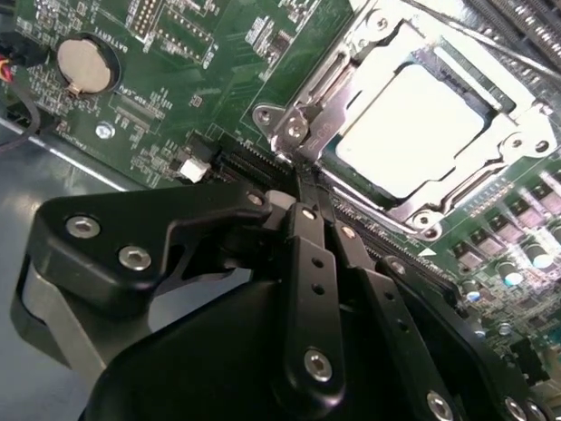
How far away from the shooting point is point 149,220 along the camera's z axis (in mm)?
82

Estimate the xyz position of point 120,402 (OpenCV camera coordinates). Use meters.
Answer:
(-0.023, 0.027, 0.051)

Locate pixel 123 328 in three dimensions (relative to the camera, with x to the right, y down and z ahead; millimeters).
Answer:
(-30, 23, 68)

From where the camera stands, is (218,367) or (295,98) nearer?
(218,367)

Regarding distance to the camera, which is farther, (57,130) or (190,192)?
(57,130)

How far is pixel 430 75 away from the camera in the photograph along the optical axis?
4.71 inches

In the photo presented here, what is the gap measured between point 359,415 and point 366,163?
3.85 inches

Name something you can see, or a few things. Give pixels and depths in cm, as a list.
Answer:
- coin battery [85,66]: 13.2 cm
- thin metal locking lever [331,74]: 12.5 cm
- cpu cover [354,57]: 12.2 cm

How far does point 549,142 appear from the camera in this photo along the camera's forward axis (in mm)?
136

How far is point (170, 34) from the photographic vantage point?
129 millimetres

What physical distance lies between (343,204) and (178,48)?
9.3 cm

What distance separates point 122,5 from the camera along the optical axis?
0.125 meters

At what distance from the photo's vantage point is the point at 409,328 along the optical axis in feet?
0.275

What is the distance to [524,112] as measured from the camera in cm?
13.1

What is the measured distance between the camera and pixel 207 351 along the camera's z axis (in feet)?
0.210

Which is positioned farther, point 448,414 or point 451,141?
point 451,141

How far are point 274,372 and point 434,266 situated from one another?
0.461 ft

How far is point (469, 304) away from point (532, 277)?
0.033m
